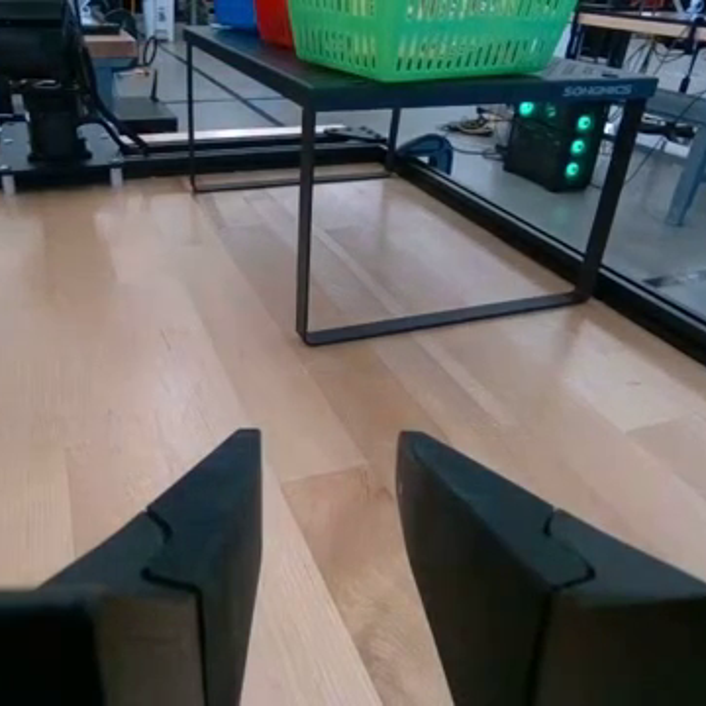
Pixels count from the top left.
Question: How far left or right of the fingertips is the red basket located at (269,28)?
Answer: 18 millimetres to the left to line up with the red basket located at (269,28).

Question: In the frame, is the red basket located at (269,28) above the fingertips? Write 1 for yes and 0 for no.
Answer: 1.

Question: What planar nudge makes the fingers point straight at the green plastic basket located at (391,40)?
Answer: 46 millimetres to the right and 90 millimetres up in the gripper's frame.

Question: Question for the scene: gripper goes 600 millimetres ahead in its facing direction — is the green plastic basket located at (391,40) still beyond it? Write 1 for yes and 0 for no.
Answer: 0

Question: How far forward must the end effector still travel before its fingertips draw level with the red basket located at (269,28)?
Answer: It's 428 millimetres.

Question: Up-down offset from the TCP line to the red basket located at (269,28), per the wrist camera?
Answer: 114 millimetres up.

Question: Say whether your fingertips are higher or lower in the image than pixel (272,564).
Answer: In the image, the fingertips appear higher than pixel (272,564).

